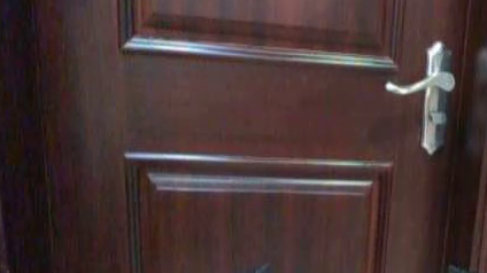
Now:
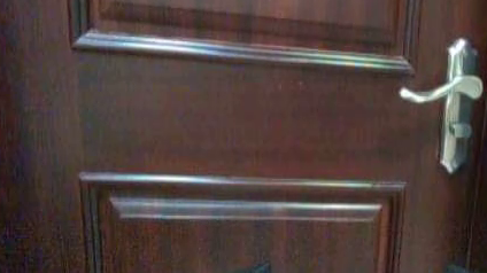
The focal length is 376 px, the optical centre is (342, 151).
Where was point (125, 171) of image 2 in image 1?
[161, 151]
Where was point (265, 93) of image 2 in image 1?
[276, 87]
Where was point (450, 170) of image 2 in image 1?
[430, 152]
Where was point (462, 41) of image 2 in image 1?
[438, 43]
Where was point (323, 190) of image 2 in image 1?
[323, 169]
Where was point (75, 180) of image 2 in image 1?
[120, 160]
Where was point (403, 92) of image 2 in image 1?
[389, 86]
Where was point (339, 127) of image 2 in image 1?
[337, 116]
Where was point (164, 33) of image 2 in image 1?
[194, 38]
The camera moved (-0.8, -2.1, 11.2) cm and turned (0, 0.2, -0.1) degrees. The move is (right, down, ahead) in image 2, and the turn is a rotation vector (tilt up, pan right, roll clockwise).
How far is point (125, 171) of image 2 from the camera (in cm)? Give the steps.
Match in image 1: (161, 151)
Lens distortion: small
Without the rotation = (161, 151) rotated by (0, -0.2, 0.1) degrees = (159, 151)
Disparity in x = 159 - 125 = 34 px
Pixels from centre = 159 - 342 = -183 px
Depth = (focal length · move right - pixels from centre · move ahead) / disparity = (376 · (-0.8) - (-183) · 11.2) / 34 = (-300.8 - (-2049.6)) / 34 = 1748.8 / 34 = 51.4 cm
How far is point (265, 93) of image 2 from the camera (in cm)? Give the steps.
Match in image 1: (276, 87)
Lens distortion: small, but non-square pixels can throw off triangulation
Depth ≈ 53.2 cm
